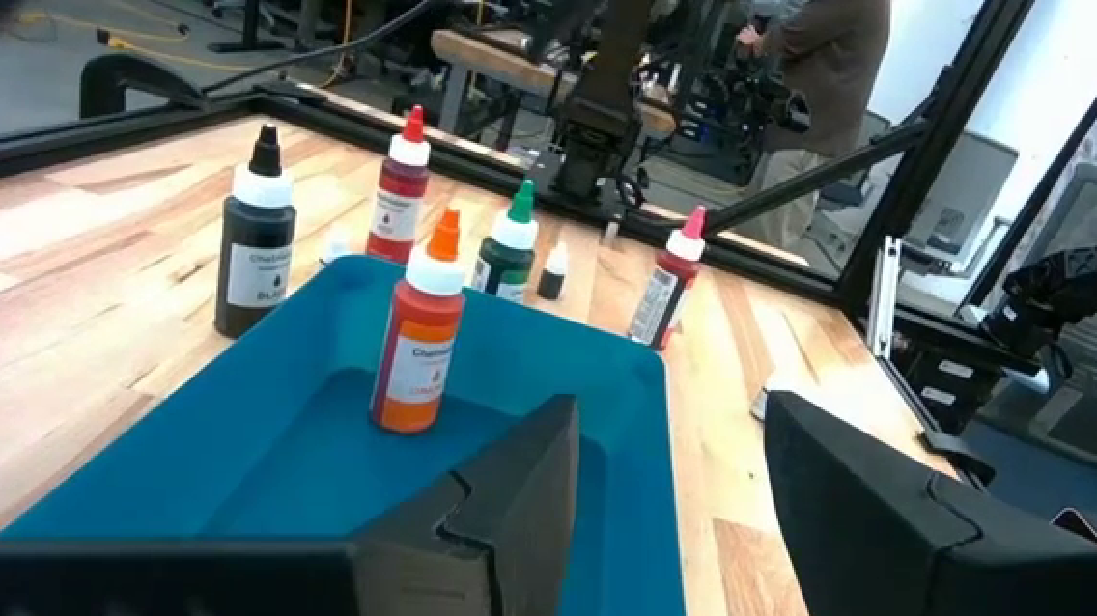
Operator: Would it be correct to say the red bottle at pixel [404, 172] sits farther from the lens than the orange-topped bottle at pixel [429, 302]?
Robot: yes
Operator: Would the orange-topped bottle at pixel [429, 302] need a longer hook than the red bottle at pixel [404, 172] to pull it in to the camera?
Robot: no
Operator: Turn the image a quarter turn counterclockwise. Which of the red bottle at pixel [404, 172] or the orange-topped bottle at pixel [429, 302] would then be further left?
Robot: the red bottle
